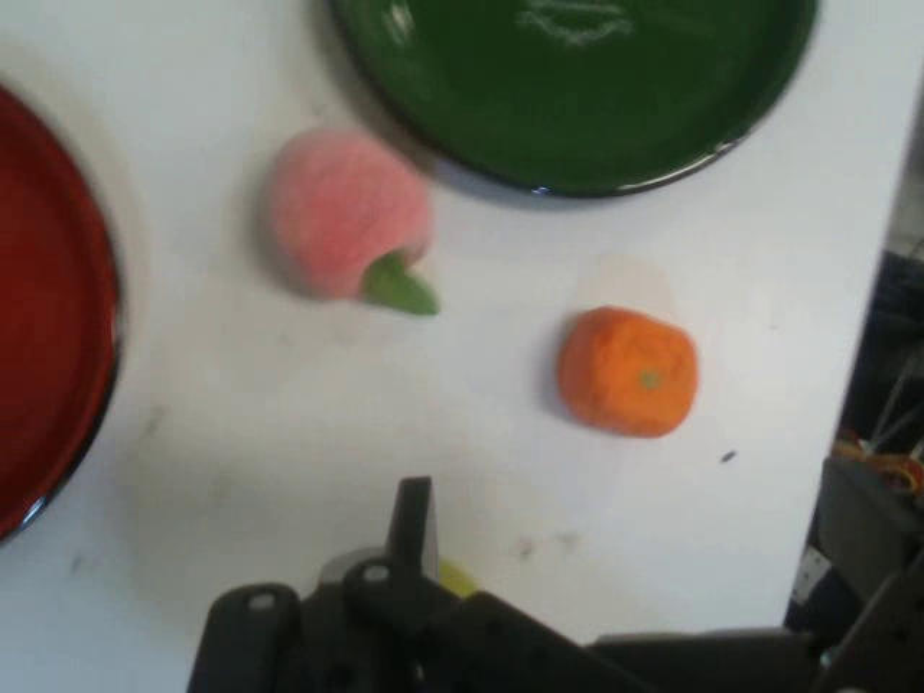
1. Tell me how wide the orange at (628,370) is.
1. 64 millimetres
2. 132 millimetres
1
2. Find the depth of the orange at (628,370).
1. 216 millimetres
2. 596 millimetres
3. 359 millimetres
3
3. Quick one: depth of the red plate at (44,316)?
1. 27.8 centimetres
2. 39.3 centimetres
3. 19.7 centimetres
2
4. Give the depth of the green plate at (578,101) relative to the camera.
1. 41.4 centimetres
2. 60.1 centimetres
1
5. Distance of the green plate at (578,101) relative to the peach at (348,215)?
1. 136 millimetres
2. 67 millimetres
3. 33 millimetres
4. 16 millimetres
1
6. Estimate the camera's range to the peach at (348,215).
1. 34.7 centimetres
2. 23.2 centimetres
1
